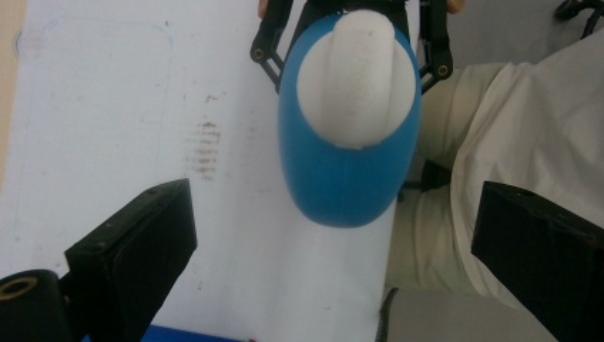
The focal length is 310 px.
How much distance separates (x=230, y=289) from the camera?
38.0cm

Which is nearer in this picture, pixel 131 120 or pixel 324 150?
pixel 324 150

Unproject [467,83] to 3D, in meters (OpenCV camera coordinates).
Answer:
(0.258, -0.135, 0.473)

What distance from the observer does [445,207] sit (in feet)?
1.670

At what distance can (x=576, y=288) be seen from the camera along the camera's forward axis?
6.3cm

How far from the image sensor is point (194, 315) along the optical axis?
1.252ft

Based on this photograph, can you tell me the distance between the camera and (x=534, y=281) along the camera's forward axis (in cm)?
7.3

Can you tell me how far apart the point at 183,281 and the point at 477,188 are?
0.424 meters

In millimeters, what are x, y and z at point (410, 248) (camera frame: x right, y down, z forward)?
(179, 127, 501)

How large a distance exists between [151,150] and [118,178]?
56 mm

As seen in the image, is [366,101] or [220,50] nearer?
[366,101]

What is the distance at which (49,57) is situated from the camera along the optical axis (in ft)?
1.300

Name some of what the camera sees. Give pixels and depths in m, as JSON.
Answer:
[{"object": "bottle", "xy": [342, 177], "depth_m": 0.106}, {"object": "cap", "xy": [356, 79], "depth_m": 0.088}]

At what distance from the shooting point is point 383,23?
86 mm

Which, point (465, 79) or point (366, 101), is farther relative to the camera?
point (465, 79)

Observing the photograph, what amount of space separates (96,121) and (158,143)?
0.088 metres

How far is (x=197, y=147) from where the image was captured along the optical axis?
382mm

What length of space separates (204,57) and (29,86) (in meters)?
0.235
